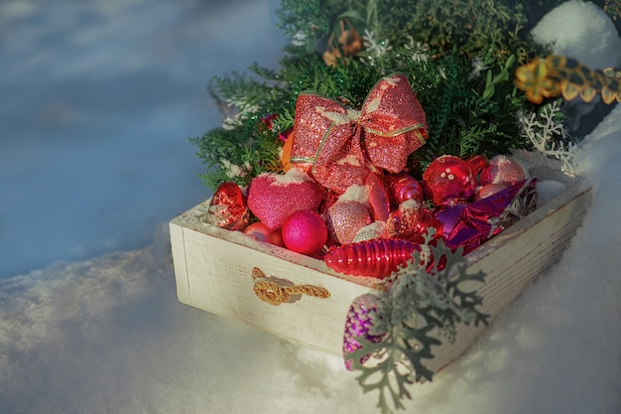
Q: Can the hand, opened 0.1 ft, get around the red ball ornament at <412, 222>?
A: nope
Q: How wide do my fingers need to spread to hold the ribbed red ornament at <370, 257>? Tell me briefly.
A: The ribbed red ornament at <370, 257> measures 0.1 ft across.
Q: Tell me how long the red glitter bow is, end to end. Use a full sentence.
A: At full length, the red glitter bow measures close to 0.5 ft.
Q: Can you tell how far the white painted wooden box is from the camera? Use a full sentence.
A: Seen from the camera, the white painted wooden box lies at a depth of 4.2 ft.
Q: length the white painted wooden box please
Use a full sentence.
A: At its longest, the white painted wooden box measures roughly 1.3 ft.
